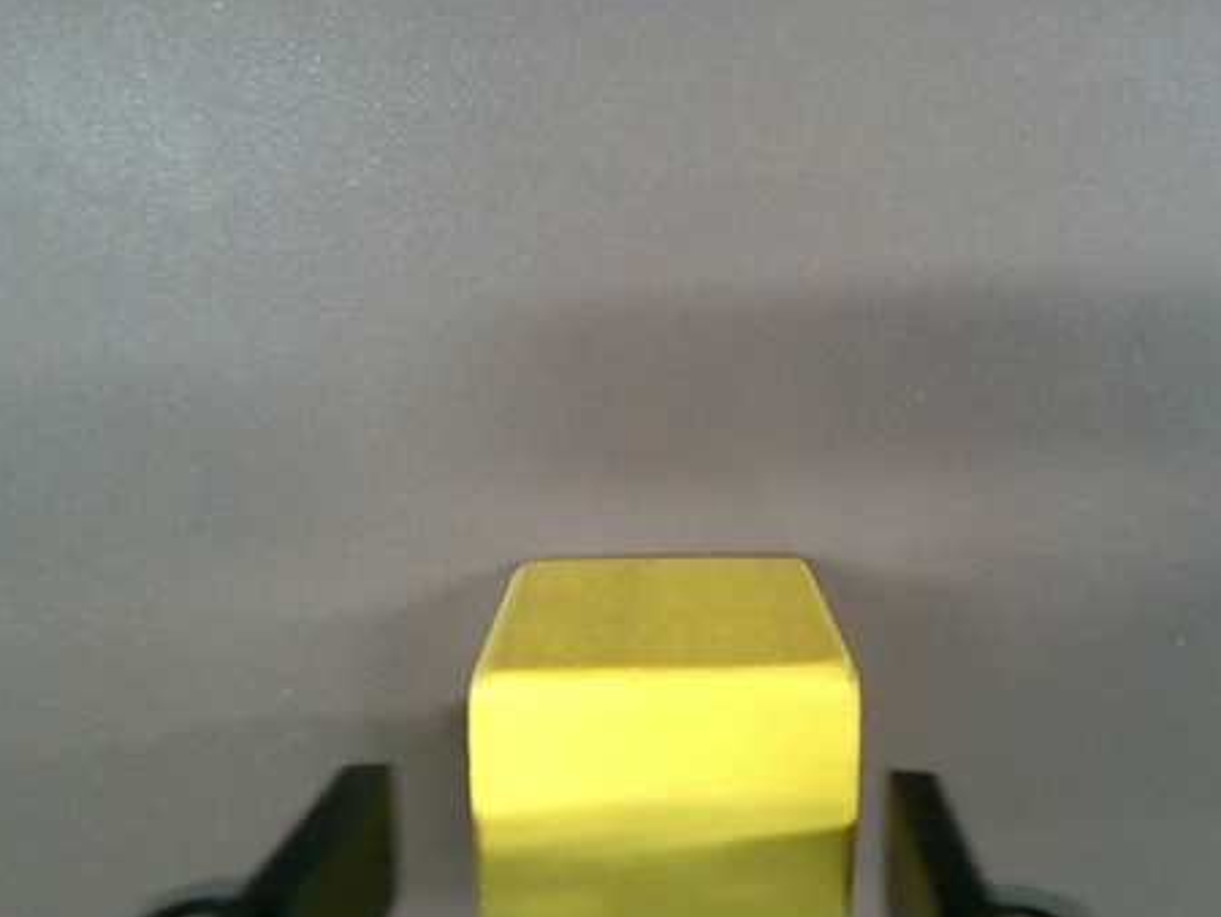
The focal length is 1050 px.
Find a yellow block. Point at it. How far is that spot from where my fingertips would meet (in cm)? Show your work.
Where the fingertips would meet: pixel (648, 815), depth: about 16.4 cm
Yellow block: pixel (666, 706), depth: about 13.2 cm
Ahead = object depth - fingertip depth = 13.2 - 16.4 = -3.2 cm
Right of the fingertips: about 0.4 cm
Down from the fingertips: about -2.5 cm
Distance = sqrt(ahead^2 + right^2 + down^2) = sqrt((-3.2)^2 + 0.4^2 + (-2.5)^2) = 4.1 cm
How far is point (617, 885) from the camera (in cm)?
13.5
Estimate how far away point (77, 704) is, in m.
0.176
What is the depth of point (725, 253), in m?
0.171
